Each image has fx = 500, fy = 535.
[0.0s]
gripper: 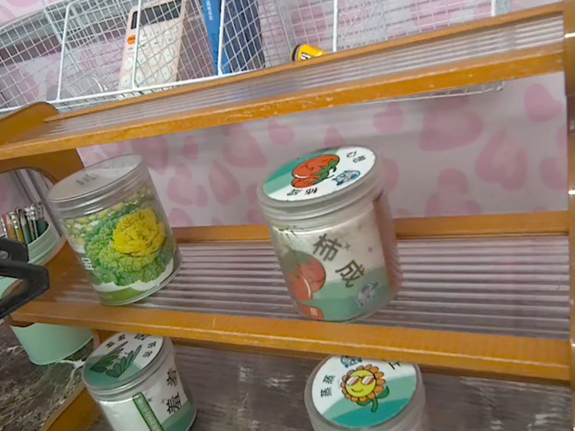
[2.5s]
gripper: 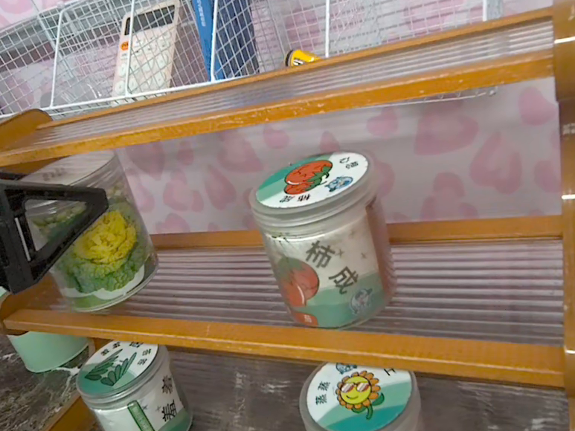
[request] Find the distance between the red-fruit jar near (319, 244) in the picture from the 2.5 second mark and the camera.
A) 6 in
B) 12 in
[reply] B) 12 in
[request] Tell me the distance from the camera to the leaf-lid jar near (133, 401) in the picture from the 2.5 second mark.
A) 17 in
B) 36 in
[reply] A) 17 in
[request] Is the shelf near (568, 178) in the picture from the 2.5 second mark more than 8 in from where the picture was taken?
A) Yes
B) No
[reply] A) Yes
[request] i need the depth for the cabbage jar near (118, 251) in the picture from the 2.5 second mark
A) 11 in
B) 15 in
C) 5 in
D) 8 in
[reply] B) 15 in
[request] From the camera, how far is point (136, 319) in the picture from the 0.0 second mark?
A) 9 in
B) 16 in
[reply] B) 16 in
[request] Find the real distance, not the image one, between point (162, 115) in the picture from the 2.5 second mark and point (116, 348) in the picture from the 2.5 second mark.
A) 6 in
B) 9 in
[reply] B) 9 in
